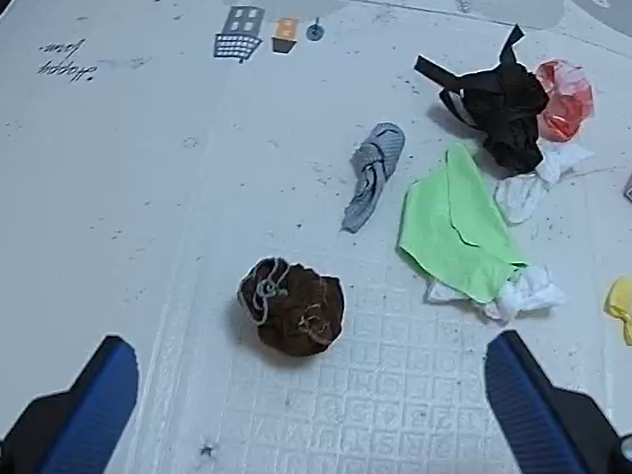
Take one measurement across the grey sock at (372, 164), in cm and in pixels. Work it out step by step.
Real size ≈ 11.6 cm
Endpoints: (340, 227), (394, 123)
Size in the image = √((394 − 340)² + (227 − 123)²) = 117 px
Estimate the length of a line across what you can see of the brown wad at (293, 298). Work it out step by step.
Real size ≈ 6.8 cm
Endpoints: (274, 350), (306, 267)
Size in the image = √((306 − 274)² + (350 − 267)²) = 89 px
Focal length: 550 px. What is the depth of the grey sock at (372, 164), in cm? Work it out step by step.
Distance from the camera = focal length × real size ÷ size in the image = 550 × 11.6 ÷ 117 = 54.5 cm
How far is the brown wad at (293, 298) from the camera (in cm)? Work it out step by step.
Distance from the camera = focal length × real size ÷ size in the image = 550 × 6.8 ÷ 89 = 42.0 cm
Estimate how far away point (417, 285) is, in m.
0.477
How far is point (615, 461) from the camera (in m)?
0.072
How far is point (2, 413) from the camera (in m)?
0.384
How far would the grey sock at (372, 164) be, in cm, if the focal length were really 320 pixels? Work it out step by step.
Distance from the camera = focal length × real size ÷ size in the image = 320 × 11.6 ÷ 117 = 31.7 cm
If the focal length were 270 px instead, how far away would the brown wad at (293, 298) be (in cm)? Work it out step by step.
Distance from the camera = focal length × real size ÷ size in the image = 270 × 6.8 ÷ 89 = 20.6 cm
